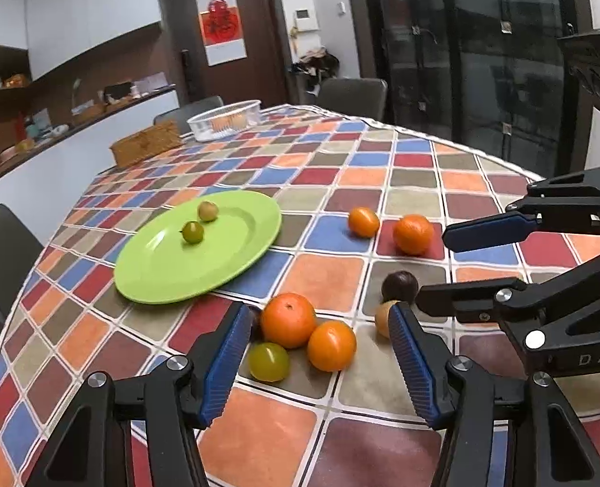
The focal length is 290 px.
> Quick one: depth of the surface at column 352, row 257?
0.28 metres
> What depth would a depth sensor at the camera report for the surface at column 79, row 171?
1.57 metres
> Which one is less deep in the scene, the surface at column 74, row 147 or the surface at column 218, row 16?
the surface at column 74, row 147
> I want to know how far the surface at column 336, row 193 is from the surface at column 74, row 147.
2.03 metres
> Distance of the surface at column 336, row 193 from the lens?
0.40 metres
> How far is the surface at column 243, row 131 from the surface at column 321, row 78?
1.47 metres
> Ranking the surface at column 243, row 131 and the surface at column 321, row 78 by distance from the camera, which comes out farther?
the surface at column 321, row 78
